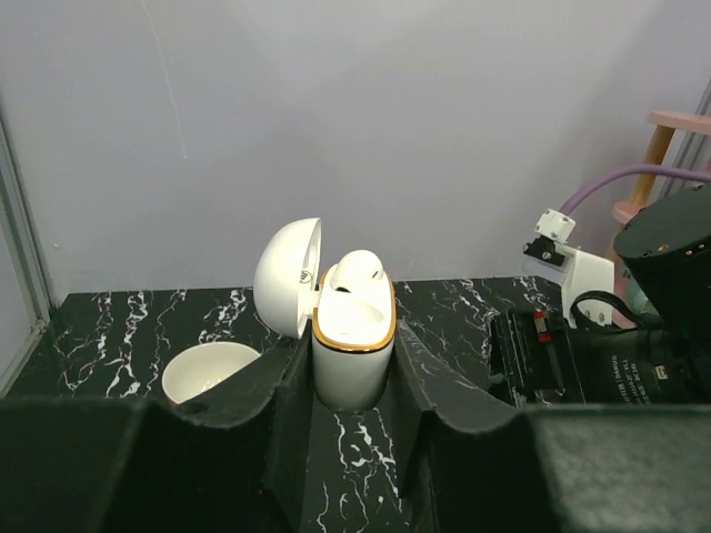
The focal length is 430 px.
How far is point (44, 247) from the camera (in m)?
0.669
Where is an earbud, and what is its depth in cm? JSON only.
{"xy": [359, 269], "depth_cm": 13.2}
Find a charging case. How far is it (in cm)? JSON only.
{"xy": [353, 322], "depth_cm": 11.4}
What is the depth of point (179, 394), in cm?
48.7
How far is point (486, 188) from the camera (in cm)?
80.9
